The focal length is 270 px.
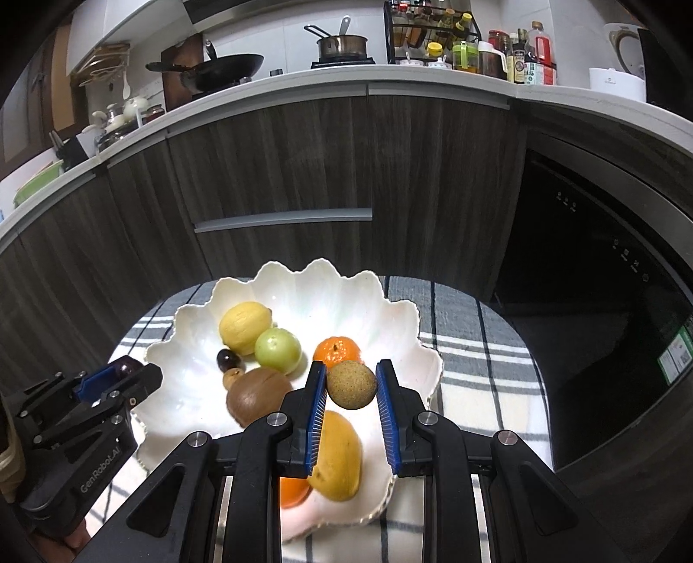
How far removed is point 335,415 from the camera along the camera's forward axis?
0.198m

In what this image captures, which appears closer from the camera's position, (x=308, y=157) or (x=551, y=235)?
(x=551, y=235)

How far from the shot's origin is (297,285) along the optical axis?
310 mm

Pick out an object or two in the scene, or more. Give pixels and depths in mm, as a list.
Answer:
- rough tan round fruit [351, 384]: 107 mm
- tangerine [339, 352]: 238 mm

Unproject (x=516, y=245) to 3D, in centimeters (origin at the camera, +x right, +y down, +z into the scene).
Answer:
(45.5, -14.5, 61.9)

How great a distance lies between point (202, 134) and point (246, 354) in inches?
25.98

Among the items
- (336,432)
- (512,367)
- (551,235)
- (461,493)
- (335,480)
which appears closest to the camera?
(461,493)

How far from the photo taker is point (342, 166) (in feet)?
2.041

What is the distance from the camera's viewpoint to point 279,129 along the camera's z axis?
55.7cm

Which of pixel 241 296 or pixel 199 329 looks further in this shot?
pixel 241 296

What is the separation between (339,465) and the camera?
0.159m

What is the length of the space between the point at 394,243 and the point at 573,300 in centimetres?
51.0

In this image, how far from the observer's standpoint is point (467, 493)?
0.044 m

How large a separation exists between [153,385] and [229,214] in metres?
0.712

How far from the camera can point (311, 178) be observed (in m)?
0.649

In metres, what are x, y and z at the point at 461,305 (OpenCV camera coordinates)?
(0.148, 0.009, 0.334)

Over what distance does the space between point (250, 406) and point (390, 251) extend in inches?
25.98

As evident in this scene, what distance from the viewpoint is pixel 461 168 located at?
1.918 feet
